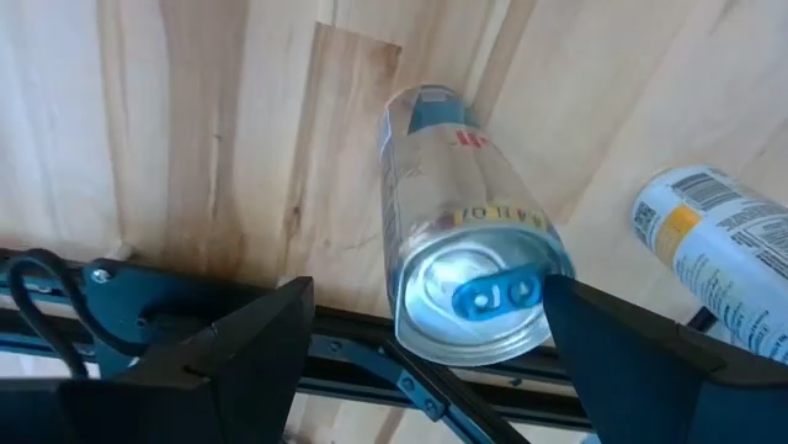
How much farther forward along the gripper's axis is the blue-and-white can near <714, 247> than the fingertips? 79 mm
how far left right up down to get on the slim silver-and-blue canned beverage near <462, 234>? 6 mm to the right, 19 mm up
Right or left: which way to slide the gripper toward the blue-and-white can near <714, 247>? right
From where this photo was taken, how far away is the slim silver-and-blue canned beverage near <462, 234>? 100 mm
